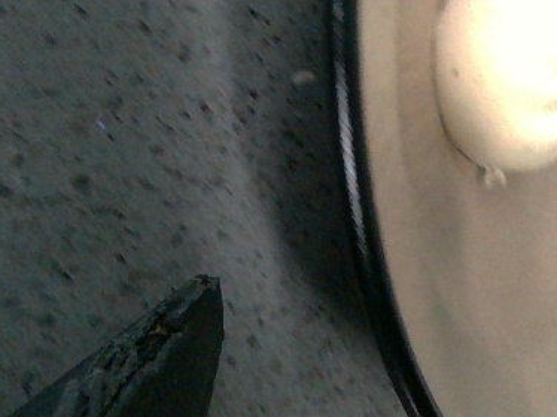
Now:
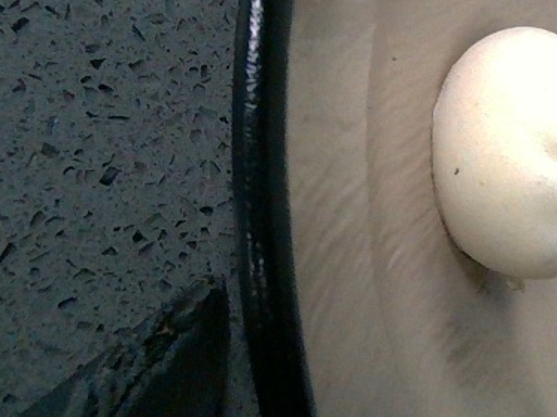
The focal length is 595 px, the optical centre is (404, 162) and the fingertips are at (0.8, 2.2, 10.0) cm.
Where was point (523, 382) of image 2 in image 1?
[500, 262]
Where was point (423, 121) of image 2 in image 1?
[427, 33]
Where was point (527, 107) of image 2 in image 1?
[513, 22]
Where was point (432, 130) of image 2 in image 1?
[434, 41]
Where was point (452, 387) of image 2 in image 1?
[444, 257]
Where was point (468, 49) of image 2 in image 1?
out of view
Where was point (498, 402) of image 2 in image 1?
[480, 275]
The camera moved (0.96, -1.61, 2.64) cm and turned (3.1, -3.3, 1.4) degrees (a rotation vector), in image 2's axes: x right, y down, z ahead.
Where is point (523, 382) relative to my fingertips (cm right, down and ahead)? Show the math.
Same point in image 1: (500, 262)
Lens distortion: small
With the camera's turn undone = (500, 262) rotated by (-3.1, 3.3, -1.4) degrees = (540, 294)
Disparity in y = 294 - 382 = -88 px
Pixels from centre = 294 - 162 = 132 px
Depth = (focal length × move down - pixels from centre × move ahead) / disparity = (595 × (-1.61) - 132 × 2.64) / (-88) = (-957.95 - 348.48) / (-88) = -1306.43 / (-88) = 14.8 cm
Right of the camera = (x - centre x) × depth / focal length = (523 - 404) × 14.8 / 595 = 3.0 cm
Down from the camera = (y - centre y) × depth / focal length = (382 - 162) × 14.8 / 595 = 5.5 cm
Offset = (right, down, depth) - fingertips = (3.0, 5.5, 14.8) - (0.8, 2.2, 10.0) = (2.2, 3.3, 4.8) cm
Would closing now pinch that exact spot? no
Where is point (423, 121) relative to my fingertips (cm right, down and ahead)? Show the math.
Same point in image 1: (427, 33)
Lens distortion: small
With the camera's turn undone = (427, 33) rotated by (-3.1, 3.3, -1.4) degrees = (458, 65)
Disparity in y = 65 - 121 = -56 px
Pixels from centre = 65 - 162 = -97 px
Depth = (focal length × move down - pixels from centre × move ahead) / disparity = (595 × (-1.61) - (-97) × 2.64) / (-56) = (-957.95 - (-256.08)) / (-56) = -701.87 / (-56) = 12.5 cm
Right of the camera = (x - centre x) × depth / focal length = (423 - 404) × 12.5 / 595 = 0.4 cm
Down from the camera = (y - centre y) × depth / focal length = (121 - 162) × 12.5 / 595 = -0.9 cm
Offset = (right, down, depth) - fingertips = (0.4, -0.9, 12.5) - (0.8, 2.2, 10.0) = (-0.4, -3.1, 2.5) cm
Would closing now pinch that exact spot? no
